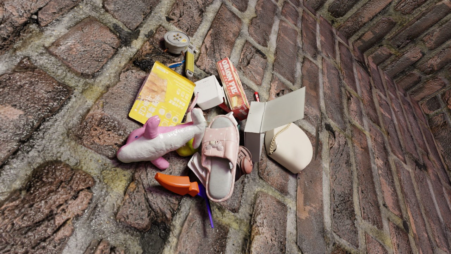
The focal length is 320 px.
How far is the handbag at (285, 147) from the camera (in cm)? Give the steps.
Opposite edges: (267, 131), (310, 162)
Actual size across the view ≈ 22.2 cm
Size in the image = √((310 − 267)² + (162 − 131)²) = 53 px
Distance from the camera = focal length × actual size ÷ size in the image = 320 × 22.2 ÷ 53 = 134.0 cm
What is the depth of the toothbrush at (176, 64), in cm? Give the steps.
Opposite edges: (168, 66), (185, 61)
Actual size across the view ≈ 7.2 cm
Size in the image = √((185 − 168)² + (66 − 61)²) = 18 px
Distance from the camera = focal length × actual size ÷ size in the image = 320 × 7.2 ÷ 18 = 128.0 cm
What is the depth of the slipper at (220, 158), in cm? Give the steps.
Opposite edges: (222, 115), (216, 201)
Actual size across the view ≈ 26.0 cm
Size in the image = √((222 − 216)² + (201 − 115)²) = 86 px
Distance from the camera = focal length × actual size ÷ size in the image = 320 × 26.0 ÷ 86 = 96.7 cm
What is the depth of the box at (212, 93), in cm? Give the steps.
Opposite edges: (214, 75), (225, 110)
Actual size across the view ≈ 14.4 cm
Size in the image = √((225 − 214)² + (110 − 75)²) = 37 px
Distance from the camera = focal length × actual size ÷ size in the image = 320 × 14.4 ÷ 37 = 124.5 cm
